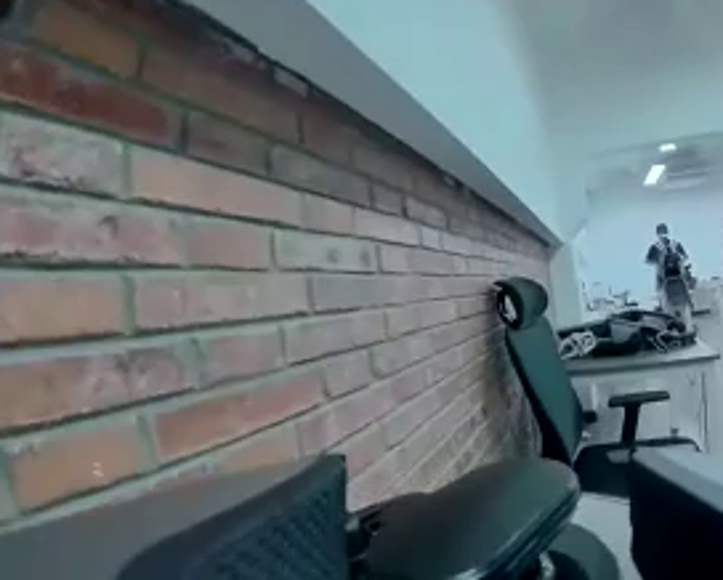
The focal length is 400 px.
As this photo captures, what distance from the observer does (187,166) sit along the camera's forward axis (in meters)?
0.414

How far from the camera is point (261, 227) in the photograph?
496mm

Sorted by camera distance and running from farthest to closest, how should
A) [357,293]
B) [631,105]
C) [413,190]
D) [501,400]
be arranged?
[631,105]
[501,400]
[413,190]
[357,293]

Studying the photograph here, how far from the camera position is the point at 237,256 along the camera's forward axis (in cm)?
46.2

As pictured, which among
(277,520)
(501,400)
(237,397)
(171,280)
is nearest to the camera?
(277,520)

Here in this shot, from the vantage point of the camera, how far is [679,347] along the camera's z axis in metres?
1.387

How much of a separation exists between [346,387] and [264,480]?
0.529m

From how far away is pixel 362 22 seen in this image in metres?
0.457

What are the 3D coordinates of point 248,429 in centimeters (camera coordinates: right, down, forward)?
(-12.5, 14.8, 44.0)

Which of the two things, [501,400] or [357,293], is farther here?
[501,400]

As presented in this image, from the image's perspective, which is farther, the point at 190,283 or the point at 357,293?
the point at 357,293

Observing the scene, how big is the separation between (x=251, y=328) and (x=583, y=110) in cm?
302.5

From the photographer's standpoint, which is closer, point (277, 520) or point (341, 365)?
point (277, 520)

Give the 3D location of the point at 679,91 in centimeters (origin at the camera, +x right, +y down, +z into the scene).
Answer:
(218.0, -144.5, 203.7)

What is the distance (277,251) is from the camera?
514 mm

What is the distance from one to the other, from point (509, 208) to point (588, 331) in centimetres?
82.8

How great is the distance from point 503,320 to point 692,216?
3778mm

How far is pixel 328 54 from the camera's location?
1.507 feet

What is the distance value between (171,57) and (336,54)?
0.189 m

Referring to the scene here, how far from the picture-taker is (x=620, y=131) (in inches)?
93.85

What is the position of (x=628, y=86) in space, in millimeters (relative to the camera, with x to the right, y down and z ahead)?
(1866, -1516, 2248)

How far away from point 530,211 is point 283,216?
1.228 meters

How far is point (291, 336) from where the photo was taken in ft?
1.698
